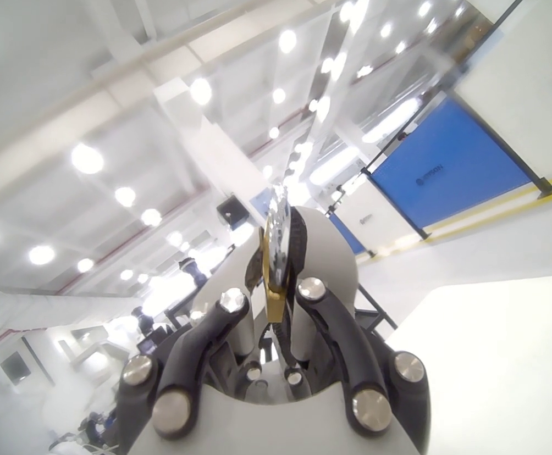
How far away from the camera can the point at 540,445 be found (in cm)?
21.3

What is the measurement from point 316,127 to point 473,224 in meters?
3.40

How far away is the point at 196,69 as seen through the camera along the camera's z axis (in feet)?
8.10

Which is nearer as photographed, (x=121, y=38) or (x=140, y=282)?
(x=121, y=38)

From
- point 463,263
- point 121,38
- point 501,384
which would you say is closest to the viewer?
point 501,384

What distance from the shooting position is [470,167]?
7.247 feet

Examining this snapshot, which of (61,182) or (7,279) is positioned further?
(7,279)

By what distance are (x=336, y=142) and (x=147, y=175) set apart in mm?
3875

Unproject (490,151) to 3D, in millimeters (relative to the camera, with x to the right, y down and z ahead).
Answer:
(1687, -603, 1993)

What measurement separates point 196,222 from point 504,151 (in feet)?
16.79

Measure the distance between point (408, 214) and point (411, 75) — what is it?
11.748 feet

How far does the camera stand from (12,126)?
2.28 m

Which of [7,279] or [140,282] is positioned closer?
[7,279]

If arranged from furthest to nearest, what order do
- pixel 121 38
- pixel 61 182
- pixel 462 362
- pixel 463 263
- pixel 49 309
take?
1. pixel 49 309
2. pixel 61 182
3. pixel 121 38
4. pixel 463 263
5. pixel 462 362

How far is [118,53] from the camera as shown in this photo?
2.36m

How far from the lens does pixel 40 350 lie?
4.48 m

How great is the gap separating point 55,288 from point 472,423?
5.89 m

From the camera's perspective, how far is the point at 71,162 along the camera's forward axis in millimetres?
2802

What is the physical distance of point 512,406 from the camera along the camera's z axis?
268mm

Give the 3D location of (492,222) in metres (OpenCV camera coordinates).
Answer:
(1.831, -0.046, 2.141)

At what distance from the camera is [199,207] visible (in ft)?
17.45

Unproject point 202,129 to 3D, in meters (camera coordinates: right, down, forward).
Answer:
(-0.818, -1.065, 2.891)

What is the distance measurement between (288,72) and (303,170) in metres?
2.31
